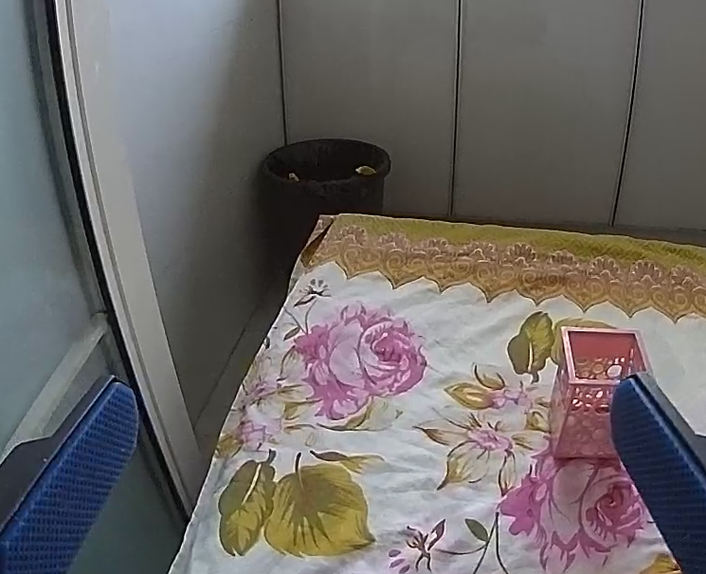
The scene depth at the spot at pixel (22, 312) is 37.8 cm.
The photo places the spot at pixel (46, 549) at a depth of 8.0 cm.
The vector from the spot at pixel (570, 480) to the spot at pixel (22, 312) has a length of 46.9 cm.
Of the spot at pixel (486, 350) and the spot at pixel (113, 241), the shallower in depth is the spot at pixel (113, 241).
Between the spot at pixel (595, 441) and the spot at pixel (398, 399), the nearer to the camera turns out to be the spot at pixel (595, 441).
The range from the camera to the spot at pixel (570, 480) is 48.0 cm.
From the spot at pixel (398, 399) to the spot at pixel (486, 350) it is 12.2 cm.
